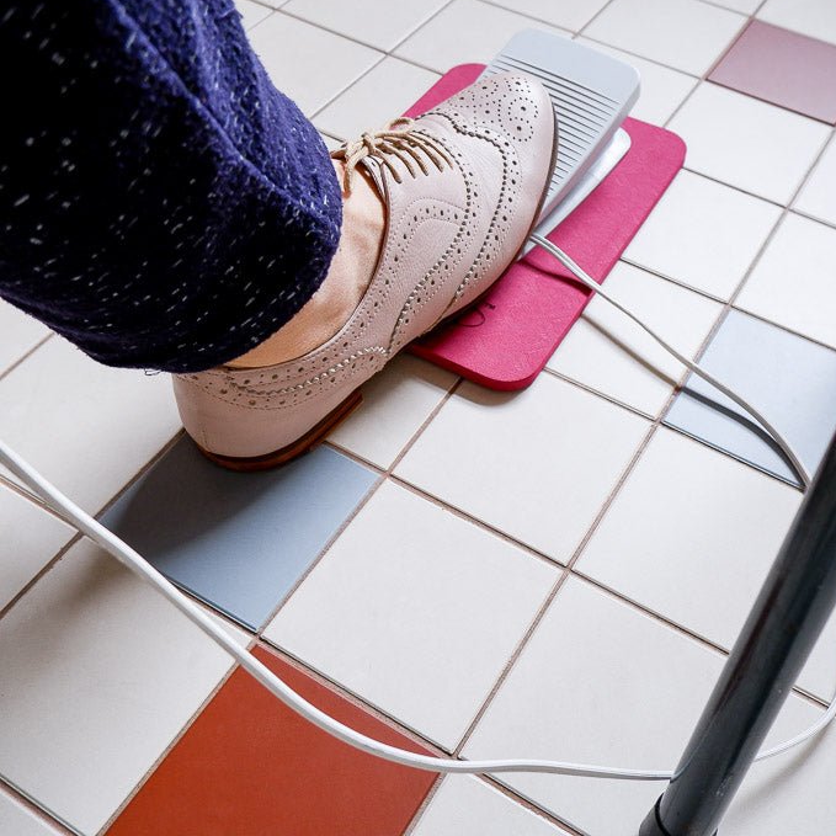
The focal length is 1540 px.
[request] How far does the camera sit from the blue accent tile at (238, 525) in inches? Answer in JSON.
[reply] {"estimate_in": 27.8}
[request] Is the white ceramic floor tile at (415, 612) nearer the camera than the surface at (640, 305), or is it the reverse? Answer in JSON.
[reply] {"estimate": "white ceramic floor tile at (415, 612)"}
[request] Under 20 inches from the camera, the pink pedal mat? Answer in JSON.
[reply] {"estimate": false}
[request] How far back from the lens is the beige leather shoe in inches? Answer in JSON.
[reply] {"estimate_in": 28.4}
[request] Looking at this photo, what's the depth of the surface at (277, 193) in inches? Answer in JSON.
[reply] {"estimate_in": 23.1}
[request] Given 40 inches, is the surface at (286, 379) nearer the camera than that? Answer in JSON.
[reply] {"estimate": true}
[request] Depth reading at the surface at (814, 596) in inches? Answer in JSON.
[reply] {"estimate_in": 20.0}
[request] What is the Euclidean distance between the beige leather shoe at (418, 273) and the pink pedal mat at (538, 277) in inches? Answer in JSON.
[reply] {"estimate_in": 4.2}
